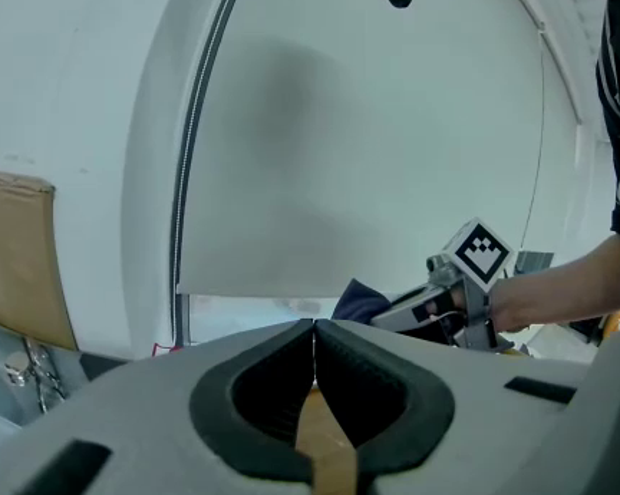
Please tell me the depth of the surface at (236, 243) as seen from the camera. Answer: ~45.6 cm
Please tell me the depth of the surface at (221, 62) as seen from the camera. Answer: ~31.6 cm
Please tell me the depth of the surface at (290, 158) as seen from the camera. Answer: ~43.0 cm
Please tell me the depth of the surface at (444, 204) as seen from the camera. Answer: ~62.2 cm
